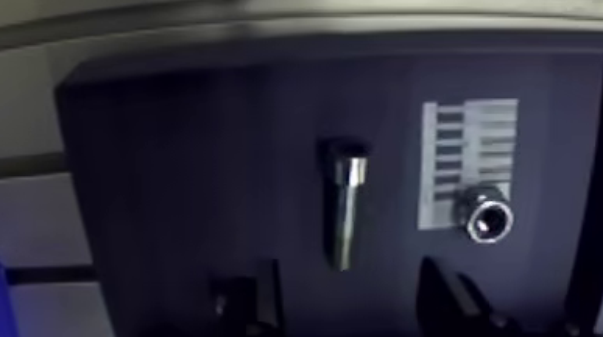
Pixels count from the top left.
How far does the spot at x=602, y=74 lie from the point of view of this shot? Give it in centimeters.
20.2 cm
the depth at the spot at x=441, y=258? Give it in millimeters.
229 mm
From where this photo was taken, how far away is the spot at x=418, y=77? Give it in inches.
7.8 in
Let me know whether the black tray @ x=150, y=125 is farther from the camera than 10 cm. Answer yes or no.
Yes
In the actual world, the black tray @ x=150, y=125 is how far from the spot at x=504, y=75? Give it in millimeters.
124 mm
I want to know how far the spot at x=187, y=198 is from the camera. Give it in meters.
0.212 m
